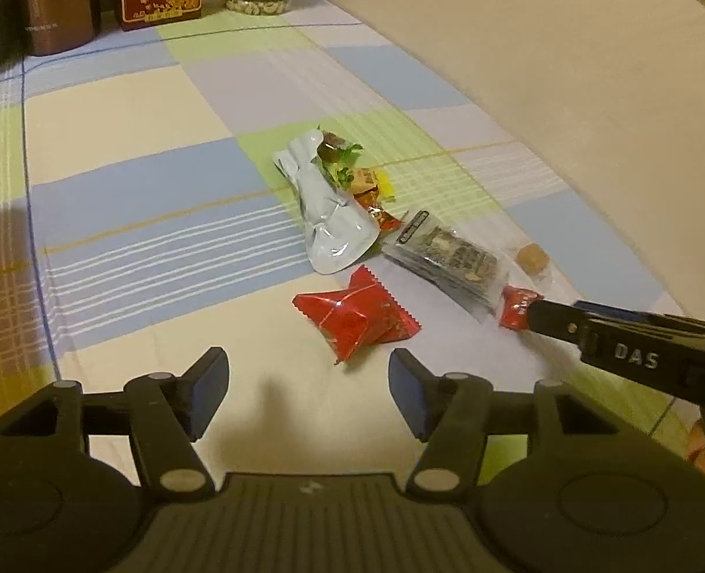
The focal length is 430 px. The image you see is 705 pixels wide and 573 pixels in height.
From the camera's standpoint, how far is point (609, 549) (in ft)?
0.144

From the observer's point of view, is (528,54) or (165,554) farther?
(528,54)

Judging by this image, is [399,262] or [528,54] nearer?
[399,262]

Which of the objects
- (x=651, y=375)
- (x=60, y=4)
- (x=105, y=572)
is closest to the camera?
(x=105, y=572)

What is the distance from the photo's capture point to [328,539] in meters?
0.052

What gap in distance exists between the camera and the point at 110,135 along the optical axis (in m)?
0.302

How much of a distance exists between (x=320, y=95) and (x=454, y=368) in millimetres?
293

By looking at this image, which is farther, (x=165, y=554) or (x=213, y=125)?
(x=213, y=125)

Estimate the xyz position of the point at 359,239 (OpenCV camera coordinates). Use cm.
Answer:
(0.4, -2.9, 26.9)

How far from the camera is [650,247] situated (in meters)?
0.361

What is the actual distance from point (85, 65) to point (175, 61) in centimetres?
10.3

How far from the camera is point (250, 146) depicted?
1.076 feet

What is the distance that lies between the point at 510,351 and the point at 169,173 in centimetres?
27.0

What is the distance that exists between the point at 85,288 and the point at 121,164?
0.380 feet

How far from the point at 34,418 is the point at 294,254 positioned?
21.3 cm

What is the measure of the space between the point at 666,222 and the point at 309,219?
34.1 cm

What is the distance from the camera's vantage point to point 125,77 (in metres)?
0.354

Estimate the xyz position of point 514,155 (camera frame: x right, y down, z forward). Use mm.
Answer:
(173, -133, 419)

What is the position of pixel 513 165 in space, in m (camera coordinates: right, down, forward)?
(0.164, -0.117, 0.404)

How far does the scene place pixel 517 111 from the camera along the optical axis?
0.433 m

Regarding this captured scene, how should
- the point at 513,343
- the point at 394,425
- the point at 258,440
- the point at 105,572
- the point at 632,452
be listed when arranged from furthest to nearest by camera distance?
the point at 513,343 → the point at 394,425 → the point at 258,440 → the point at 632,452 → the point at 105,572

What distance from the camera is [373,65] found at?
46.5 cm

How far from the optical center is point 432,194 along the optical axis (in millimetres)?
344
